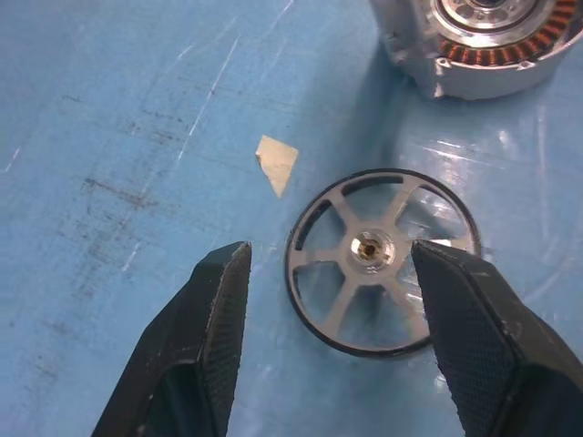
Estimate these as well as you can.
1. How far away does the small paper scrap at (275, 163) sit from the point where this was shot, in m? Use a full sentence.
The small paper scrap at (275, 163) sits 0.201 m from the camera.
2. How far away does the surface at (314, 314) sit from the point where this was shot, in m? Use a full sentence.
The surface at (314, 314) sits 0.176 m from the camera.
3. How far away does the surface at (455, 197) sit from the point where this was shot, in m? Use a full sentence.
The surface at (455, 197) sits 0.169 m from the camera.
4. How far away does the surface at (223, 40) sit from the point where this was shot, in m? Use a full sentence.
The surface at (223, 40) sits 0.229 m from the camera.
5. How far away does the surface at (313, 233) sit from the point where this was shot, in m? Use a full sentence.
The surface at (313, 233) sits 0.186 m from the camera.
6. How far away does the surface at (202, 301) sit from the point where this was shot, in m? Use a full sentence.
The surface at (202, 301) sits 0.072 m from the camera.
